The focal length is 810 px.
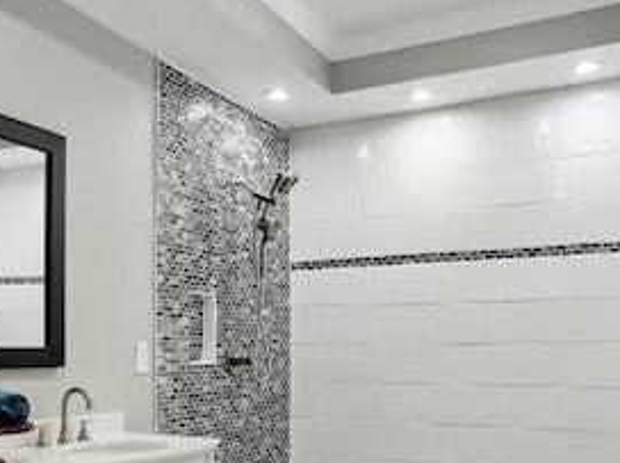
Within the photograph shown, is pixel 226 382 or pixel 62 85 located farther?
pixel 226 382

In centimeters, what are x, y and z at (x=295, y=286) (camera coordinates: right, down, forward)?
(-8, 28, 411)

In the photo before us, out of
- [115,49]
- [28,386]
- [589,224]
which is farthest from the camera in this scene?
[589,224]

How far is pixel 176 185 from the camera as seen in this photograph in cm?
326

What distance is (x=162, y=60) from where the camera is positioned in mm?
3230

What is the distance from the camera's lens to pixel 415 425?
3.79 m

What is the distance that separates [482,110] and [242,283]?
1.31 m

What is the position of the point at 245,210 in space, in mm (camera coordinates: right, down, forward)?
(-305, -88, 3763)

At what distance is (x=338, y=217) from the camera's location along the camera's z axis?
13.4ft

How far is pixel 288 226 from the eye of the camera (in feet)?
13.6

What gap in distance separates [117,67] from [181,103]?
0.40 meters

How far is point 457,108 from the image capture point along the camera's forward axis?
12.9ft

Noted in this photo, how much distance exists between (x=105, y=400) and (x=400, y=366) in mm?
1577

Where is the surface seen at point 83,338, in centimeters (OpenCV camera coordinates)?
(-78, 36, 269)

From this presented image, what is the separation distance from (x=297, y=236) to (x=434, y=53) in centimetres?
108

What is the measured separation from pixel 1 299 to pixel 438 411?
2.15 metres

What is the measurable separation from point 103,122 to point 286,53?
0.81m

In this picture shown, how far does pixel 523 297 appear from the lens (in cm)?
370

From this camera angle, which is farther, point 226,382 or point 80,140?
point 226,382

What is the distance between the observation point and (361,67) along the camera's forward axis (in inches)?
146

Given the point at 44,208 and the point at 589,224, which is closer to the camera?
the point at 44,208

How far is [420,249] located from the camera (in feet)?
12.8

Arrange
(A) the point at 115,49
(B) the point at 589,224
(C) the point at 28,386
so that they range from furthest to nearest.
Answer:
(B) the point at 589,224, (A) the point at 115,49, (C) the point at 28,386
